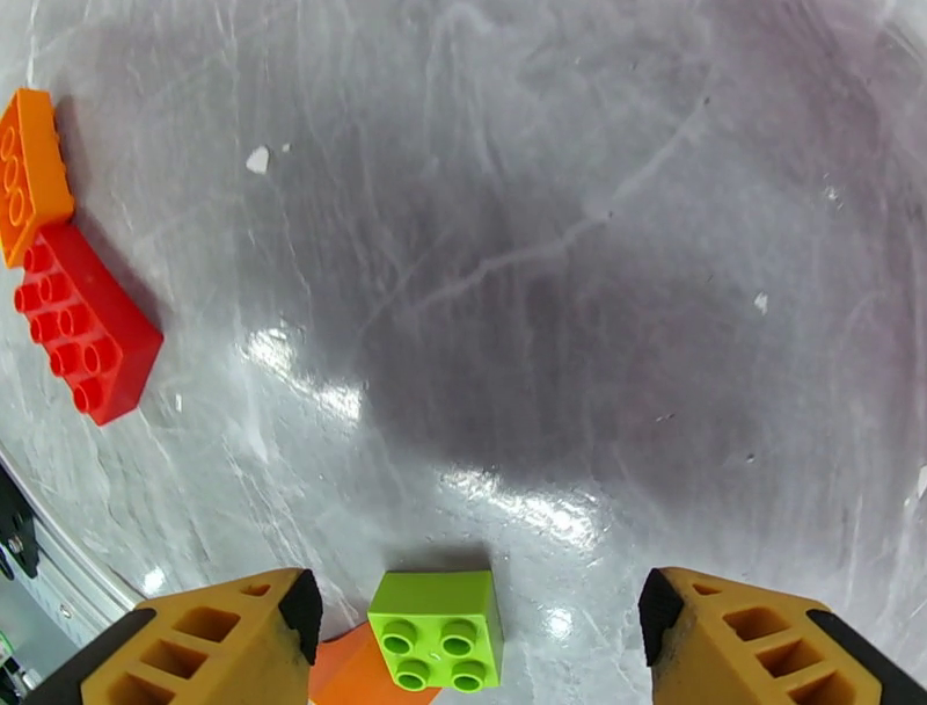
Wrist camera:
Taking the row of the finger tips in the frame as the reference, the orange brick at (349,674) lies below it.
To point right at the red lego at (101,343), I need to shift 106 mm left and 40 mm up.
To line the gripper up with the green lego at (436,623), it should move 12 mm left and 25 mm down.
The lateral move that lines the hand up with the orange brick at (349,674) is 39 mm left.
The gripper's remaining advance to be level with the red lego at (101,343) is 36 mm.
